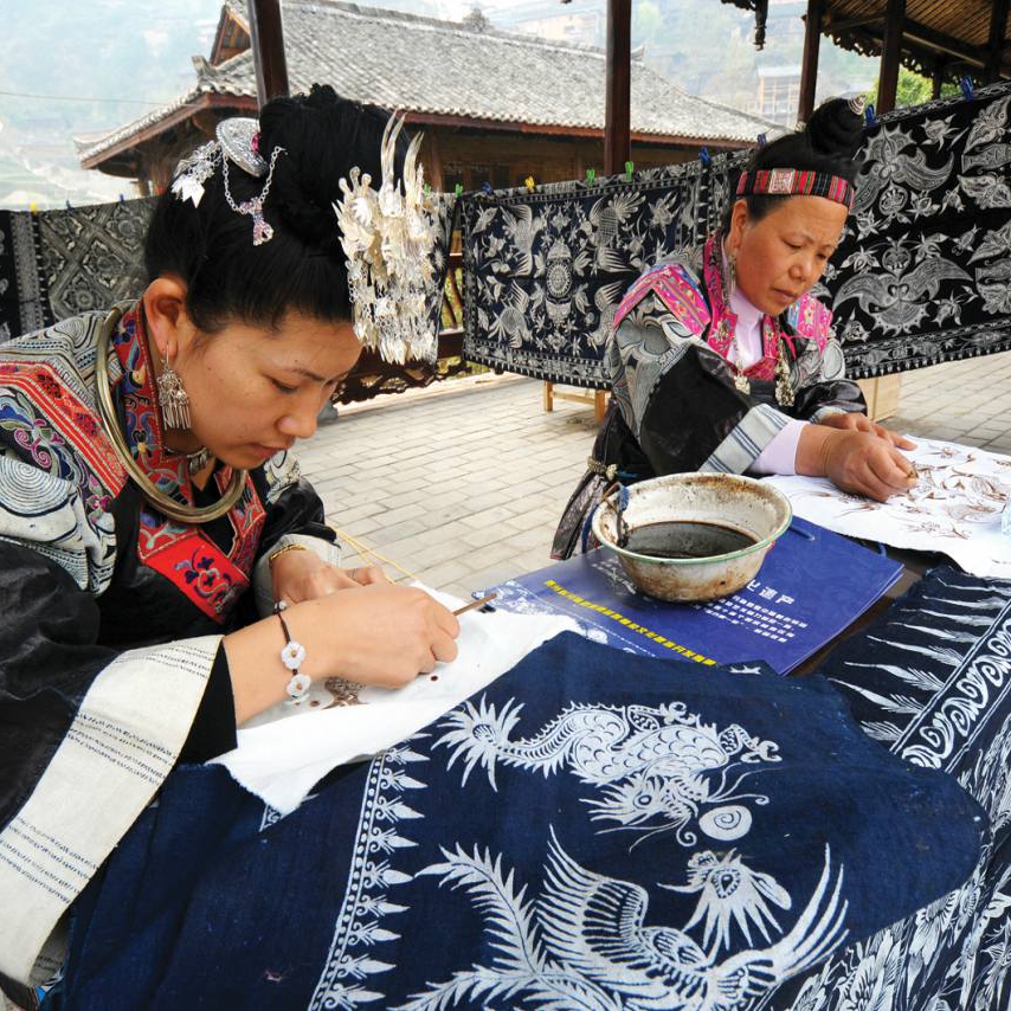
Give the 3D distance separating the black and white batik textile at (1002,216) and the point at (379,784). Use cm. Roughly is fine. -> About 198 cm
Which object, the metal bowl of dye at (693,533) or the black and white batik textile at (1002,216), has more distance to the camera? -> The black and white batik textile
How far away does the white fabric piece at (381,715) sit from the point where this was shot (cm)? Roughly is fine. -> About 76 cm
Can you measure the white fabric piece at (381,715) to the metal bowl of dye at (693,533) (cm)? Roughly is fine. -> About 47 cm
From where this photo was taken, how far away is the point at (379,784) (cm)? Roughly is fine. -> About 66 cm
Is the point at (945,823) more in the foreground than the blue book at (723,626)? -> Yes
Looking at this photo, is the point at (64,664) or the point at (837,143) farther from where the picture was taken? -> The point at (837,143)
